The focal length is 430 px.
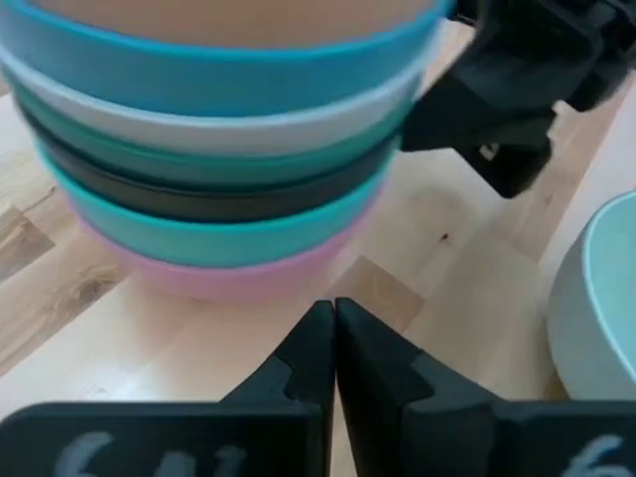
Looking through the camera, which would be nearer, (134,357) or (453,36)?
(134,357)

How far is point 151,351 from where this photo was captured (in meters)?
0.206

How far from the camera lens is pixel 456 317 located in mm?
249

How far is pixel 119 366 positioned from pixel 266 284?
0.085 metres

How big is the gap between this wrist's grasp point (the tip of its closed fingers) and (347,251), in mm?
153

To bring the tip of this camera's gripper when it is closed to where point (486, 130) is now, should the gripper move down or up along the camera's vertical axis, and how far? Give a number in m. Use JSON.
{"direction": "up", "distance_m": 0.069}

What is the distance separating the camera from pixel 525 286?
0.887 ft

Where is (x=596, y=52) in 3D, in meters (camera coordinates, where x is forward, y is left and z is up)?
(0.175, -0.110, 0.073)

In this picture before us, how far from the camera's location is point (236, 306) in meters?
0.228

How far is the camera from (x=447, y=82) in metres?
0.188

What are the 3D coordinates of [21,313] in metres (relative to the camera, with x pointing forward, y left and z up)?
(0.204, 0.148, -0.037)

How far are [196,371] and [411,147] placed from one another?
0.480ft

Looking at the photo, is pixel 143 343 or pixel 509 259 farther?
pixel 509 259

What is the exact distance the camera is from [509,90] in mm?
182

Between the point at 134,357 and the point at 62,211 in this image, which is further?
the point at 62,211

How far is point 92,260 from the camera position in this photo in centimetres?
22.8

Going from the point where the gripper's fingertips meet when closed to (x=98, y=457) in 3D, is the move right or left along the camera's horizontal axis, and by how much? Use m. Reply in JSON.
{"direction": "left", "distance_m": 0.022}

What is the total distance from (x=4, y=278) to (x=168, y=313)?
88mm

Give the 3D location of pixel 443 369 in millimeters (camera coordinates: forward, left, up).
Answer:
(69, -20, -21)

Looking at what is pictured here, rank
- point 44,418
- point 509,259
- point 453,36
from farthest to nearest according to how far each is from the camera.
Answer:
1. point 453,36
2. point 509,259
3. point 44,418

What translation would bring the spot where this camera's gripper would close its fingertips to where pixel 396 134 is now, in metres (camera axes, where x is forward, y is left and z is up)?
(0.067, -0.029, 0.062)

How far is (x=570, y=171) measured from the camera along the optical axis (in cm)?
34.3

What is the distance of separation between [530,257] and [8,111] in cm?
36.2

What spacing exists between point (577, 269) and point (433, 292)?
7.9cm

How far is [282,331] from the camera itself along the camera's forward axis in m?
0.225

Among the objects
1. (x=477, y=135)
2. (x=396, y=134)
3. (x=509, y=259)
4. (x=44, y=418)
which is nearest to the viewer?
(x=44, y=418)

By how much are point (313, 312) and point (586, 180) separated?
0.324 metres
